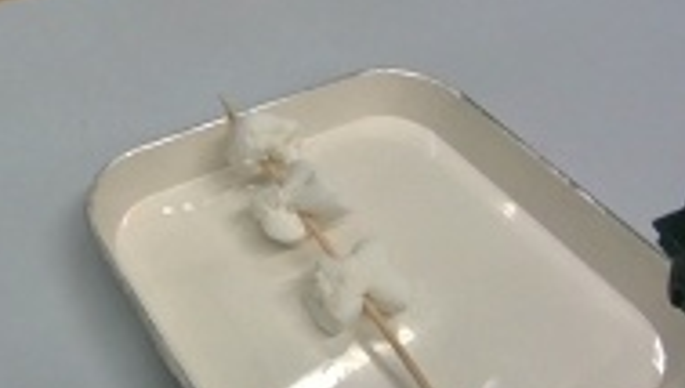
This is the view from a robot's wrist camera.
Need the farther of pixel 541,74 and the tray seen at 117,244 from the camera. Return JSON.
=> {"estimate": "pixel 541,74"}
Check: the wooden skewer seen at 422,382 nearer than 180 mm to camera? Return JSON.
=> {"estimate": false}
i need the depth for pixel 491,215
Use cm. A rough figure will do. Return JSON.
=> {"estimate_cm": 28}
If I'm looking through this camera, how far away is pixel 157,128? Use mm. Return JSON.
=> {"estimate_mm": 288}
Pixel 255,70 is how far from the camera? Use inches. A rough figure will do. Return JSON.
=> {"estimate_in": 13}
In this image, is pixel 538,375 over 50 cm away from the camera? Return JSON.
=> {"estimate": false}
